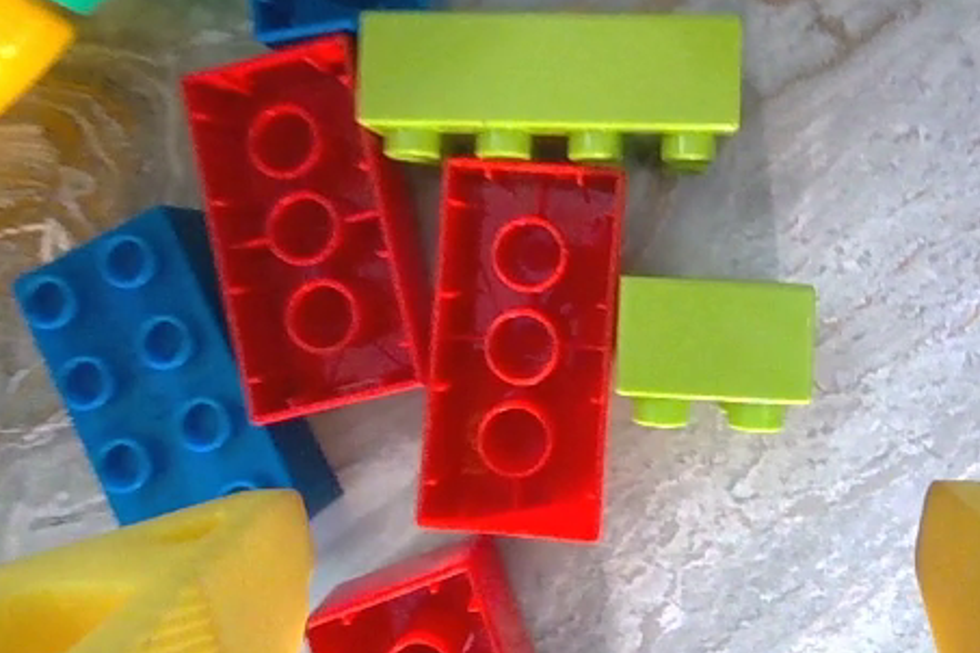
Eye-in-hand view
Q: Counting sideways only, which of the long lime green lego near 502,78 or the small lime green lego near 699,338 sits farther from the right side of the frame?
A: the long lime green lego
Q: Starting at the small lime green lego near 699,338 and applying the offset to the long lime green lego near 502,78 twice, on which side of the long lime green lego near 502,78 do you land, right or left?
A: left
